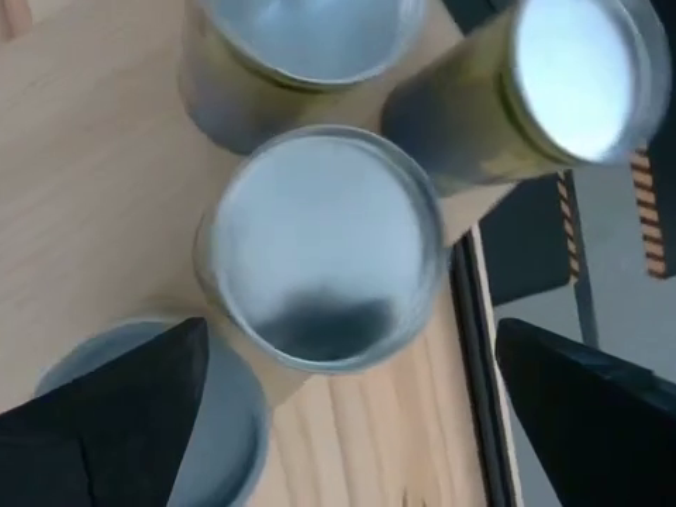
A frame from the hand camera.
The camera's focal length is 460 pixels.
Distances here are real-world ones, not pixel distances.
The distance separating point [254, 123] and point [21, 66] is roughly 11 cm.
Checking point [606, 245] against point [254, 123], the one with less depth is point [254, 123].
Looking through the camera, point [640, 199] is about 169 cm away.
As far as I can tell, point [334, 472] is 39 cm from the camera.
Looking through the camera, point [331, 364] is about 15 cm away.
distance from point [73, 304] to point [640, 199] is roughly 194 cm
